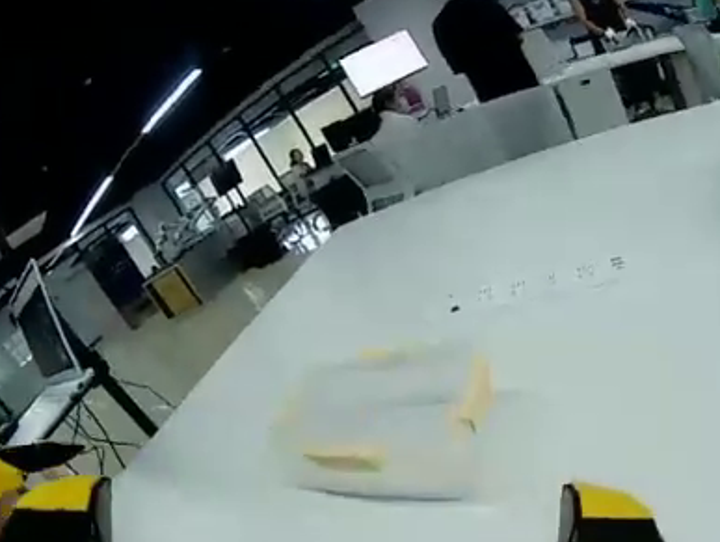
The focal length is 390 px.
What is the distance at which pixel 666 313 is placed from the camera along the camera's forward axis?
0.912ft

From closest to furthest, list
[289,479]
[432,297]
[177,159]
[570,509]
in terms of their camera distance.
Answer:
[570,509]
[289,479]
[432,297]
[177,159]

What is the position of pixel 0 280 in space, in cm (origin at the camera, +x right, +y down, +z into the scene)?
(-527.9, 1.4, 398.8)

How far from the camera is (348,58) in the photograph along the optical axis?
103.69 inches

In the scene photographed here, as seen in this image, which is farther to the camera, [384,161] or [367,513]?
[384,161]

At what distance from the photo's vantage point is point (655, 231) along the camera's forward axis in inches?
14.98

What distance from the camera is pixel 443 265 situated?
60.7 cm

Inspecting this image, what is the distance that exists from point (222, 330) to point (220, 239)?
2039 millimetres

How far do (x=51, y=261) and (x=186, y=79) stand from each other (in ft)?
11.149

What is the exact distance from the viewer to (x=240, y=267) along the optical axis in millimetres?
5360

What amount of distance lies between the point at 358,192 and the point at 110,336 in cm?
418.4

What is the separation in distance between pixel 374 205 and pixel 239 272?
3359mm

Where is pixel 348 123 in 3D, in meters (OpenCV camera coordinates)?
(-0.121, -1.888, 4.783)

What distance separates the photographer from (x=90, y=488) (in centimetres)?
7.2

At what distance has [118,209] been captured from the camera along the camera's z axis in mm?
5225

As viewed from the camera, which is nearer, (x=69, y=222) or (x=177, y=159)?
(x=69, y=222)

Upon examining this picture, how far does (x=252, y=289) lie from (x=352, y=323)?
3.924 m

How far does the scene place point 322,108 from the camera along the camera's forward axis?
5500 mm

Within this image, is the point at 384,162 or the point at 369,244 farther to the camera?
the point at 384,162

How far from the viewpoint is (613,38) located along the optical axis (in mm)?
2508

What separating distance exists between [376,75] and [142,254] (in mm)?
4392

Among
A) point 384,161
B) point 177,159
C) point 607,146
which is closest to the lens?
point 607,146

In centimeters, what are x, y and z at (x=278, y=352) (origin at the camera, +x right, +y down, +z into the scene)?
(-13.6, 13.7, 63.5)
